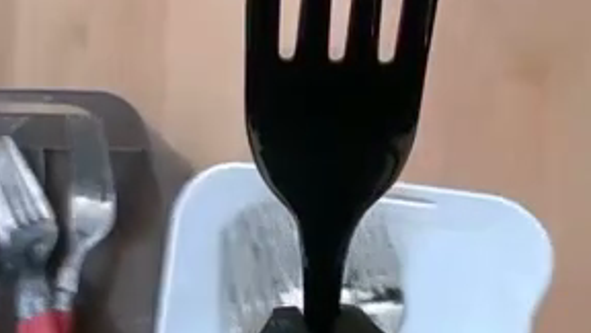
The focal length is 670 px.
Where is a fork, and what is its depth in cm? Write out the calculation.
Pixel: (329, 109)
Endpoints: (245, 87), (419, 98)
Apparent span = sqrt((419 - 245)^2 + (98 - 87)^2) = 174 px
Real span ≈ 2.6 cm
Distance from the camera = focal length * real span / apparent span = 670 * 2.6 / 174 = 10.0 cm
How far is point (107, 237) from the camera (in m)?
0.336
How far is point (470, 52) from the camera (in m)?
0.310
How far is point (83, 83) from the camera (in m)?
0.363
